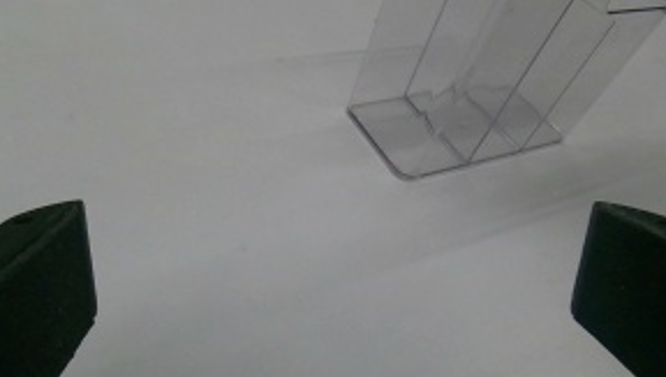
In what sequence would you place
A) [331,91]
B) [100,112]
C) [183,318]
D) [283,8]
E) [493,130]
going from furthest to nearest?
[283,8], [331,91], [493,130], [100,112], [183,318]

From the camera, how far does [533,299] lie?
21.9 cm

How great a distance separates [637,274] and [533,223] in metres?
0.176

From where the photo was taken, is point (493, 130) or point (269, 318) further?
point (493, 130)

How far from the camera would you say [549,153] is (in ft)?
0.981

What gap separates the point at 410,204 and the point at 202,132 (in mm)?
104

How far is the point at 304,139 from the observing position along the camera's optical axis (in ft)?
0.829

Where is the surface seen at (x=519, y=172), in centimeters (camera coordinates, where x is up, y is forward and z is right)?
(0.8, 27.8, 10.0)

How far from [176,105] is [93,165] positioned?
5.6 cm

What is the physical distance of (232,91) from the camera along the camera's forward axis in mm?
264

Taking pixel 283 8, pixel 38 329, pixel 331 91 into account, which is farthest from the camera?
pixel 283 8

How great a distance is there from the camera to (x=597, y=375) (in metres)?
0.199

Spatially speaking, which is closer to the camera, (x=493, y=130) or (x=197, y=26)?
(x=493, y=130)

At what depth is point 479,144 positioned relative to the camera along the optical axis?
26.0cm

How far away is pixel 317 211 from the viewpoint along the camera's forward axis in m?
0.221

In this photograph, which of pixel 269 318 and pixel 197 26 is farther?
pixel 197 26

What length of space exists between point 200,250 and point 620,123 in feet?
0.962

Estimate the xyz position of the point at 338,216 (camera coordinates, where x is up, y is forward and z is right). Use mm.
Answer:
(-12, 222, 2)

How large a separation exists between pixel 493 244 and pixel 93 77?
21.0cm

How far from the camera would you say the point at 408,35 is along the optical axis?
0.750 ft

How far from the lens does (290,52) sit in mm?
304

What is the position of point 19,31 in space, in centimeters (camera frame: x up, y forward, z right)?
(8.3, 25.4, -16.4)

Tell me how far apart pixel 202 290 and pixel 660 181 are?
0.905 feet
